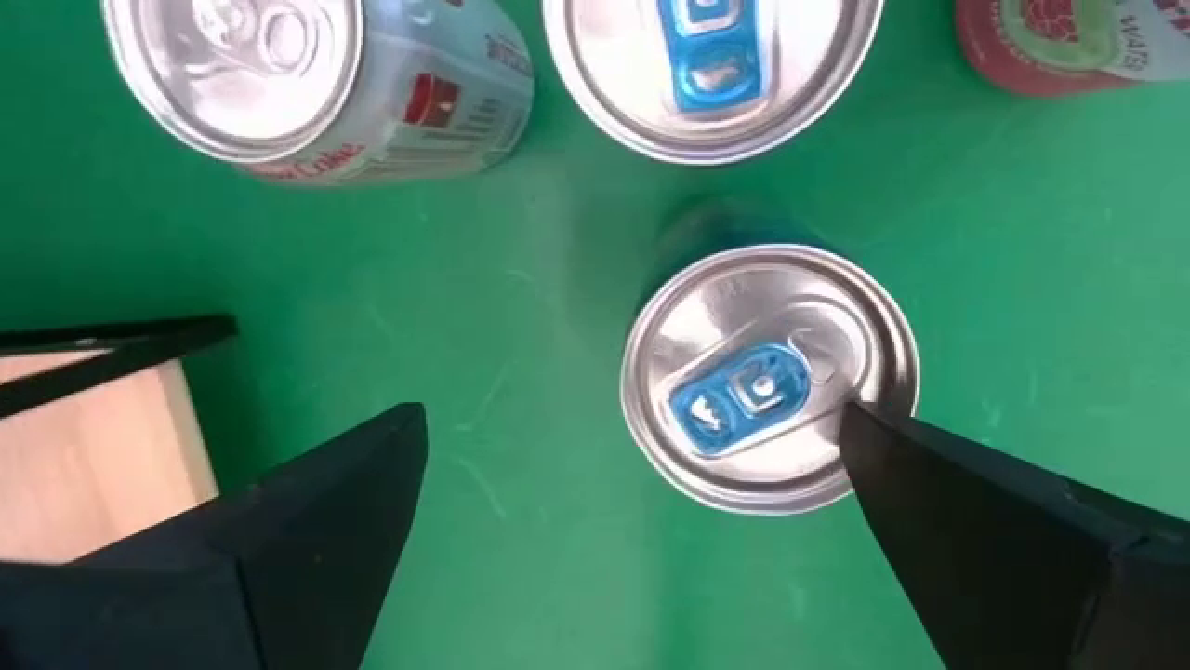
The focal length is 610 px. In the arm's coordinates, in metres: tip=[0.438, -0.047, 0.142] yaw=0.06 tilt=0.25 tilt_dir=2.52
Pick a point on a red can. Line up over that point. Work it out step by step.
Red can: at (1051, 47)
Spot straight below the gripper: (656, 428)
Gap right in the picture: about 0.097 m
Gap up in the picture: about 0.085 m
Picture right, in the arm's axes = (cos(yaw), sin(yaw)) = (cos(0.06), sin(0.06)) = (0.998, 0.060)
Picture up, in the arm's axes = (-sin(yaw), cos(yaw)) = (-0.060, 0.998)
Move = gap right * picture right + gap up * picture up = 0.097 * (0.998, 0.060) + 0.085 * (-0.060, 0.998) = (0.092, 0.091) m
Target = tip + move = (0.438, -0.047) + (0.092, 0.091) = (0.530, 0.044) m
Length of the move = sqrt(0.092^2 + 0.091^2) = 0.129 m
Lined up before moving (within 0.02 m)? 0.129 >= 0.02, so no
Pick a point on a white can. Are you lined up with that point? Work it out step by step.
White can: at (328, 92)
Spot straight below the gripper: (656, 428)
Gap right in the picture: about -0.066 m
Gap up in the picture: about 0.063 m
Picture right, in the arm's axes = (cos(yaw), sin(yaw)) = (cos(0.06), sin(0.06)) = (0.998, 0.060)
Picture up, in the arm's axes = (-sin(yaw), cos(yaw)) = (-0.060, 0.998)
Move = gap right * picture right + gap up * picture up = -0.066 * (0.998, 0.060) + 0.063 * (-0.060, 0.998) = (-0.070, 0.059) m
Target = tip + move = (0.438, -0.047) + (-0.070, 0.059) = (0.368, 0.012) m
Length of the move = sqrt((-0.070)^2 + 0.059^2) = 0.092 m
Lined up (within 0.02 m)? 0.092 >= 0.02, so no
